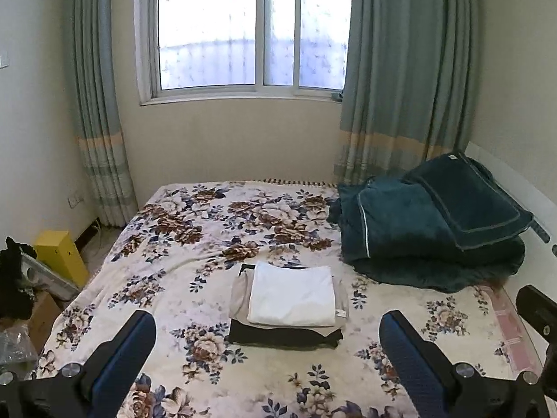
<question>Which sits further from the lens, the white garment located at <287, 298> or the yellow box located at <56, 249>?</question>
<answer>the yellow box</answer>
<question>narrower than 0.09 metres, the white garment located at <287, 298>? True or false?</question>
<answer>false</answer>
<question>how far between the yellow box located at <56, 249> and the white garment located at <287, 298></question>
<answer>1.408 metres or so.</answer>
